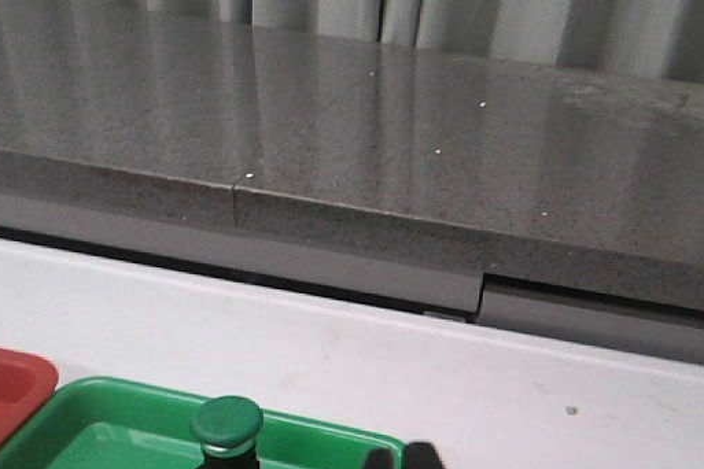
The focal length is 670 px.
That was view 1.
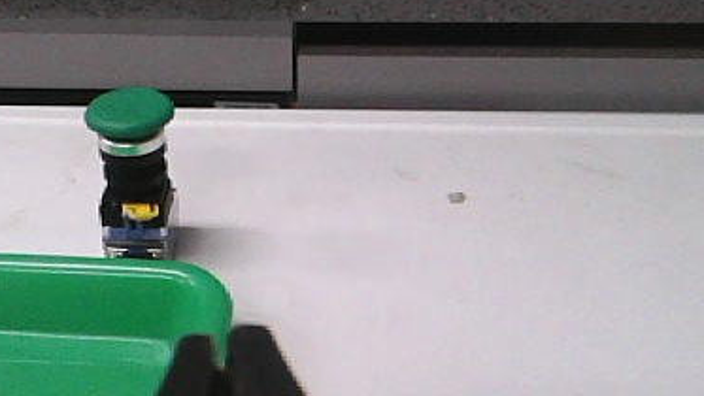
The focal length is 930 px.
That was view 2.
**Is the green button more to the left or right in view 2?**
left

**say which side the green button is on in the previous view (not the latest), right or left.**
left

